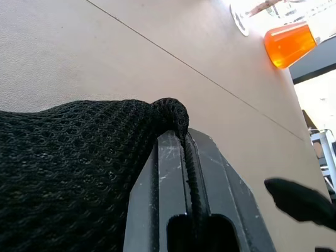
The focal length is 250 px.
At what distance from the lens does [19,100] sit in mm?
109

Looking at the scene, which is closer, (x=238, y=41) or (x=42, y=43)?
(x=42, y=43)

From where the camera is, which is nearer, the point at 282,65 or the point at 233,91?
the point at 233,91

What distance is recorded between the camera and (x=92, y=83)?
0.482 ft

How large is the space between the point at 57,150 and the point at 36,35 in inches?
3.50

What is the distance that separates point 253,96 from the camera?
15.12 inches

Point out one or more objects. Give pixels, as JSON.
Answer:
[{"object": "mesh fabric", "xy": [51, 174]}]

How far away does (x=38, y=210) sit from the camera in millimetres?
60

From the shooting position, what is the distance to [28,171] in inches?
2.51

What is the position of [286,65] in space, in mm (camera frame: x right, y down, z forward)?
(269, -139, 568)

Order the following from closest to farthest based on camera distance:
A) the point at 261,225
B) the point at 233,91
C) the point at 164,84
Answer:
1. the point at 261,225
2. the point at 164,84
3. the point at 233,91

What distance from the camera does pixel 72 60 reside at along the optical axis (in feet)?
0.463

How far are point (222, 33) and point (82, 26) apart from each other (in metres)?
0.262

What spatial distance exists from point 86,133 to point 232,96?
0.263m

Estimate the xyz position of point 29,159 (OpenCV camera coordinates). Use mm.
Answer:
(-37, 9, 66)

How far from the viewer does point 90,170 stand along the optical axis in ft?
0.236

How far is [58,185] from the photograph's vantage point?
6.5cm
